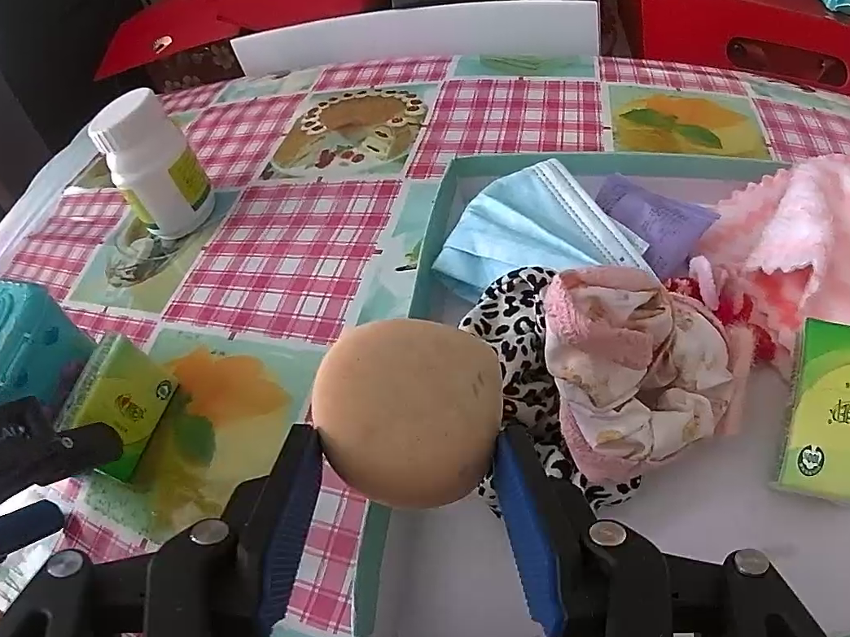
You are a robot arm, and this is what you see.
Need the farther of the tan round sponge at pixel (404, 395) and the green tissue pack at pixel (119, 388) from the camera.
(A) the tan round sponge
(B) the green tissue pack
(B)
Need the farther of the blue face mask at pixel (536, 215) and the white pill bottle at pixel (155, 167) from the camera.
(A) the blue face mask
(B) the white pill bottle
(B)
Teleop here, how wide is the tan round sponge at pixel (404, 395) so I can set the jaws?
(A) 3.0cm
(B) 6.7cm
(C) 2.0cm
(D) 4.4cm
(D)
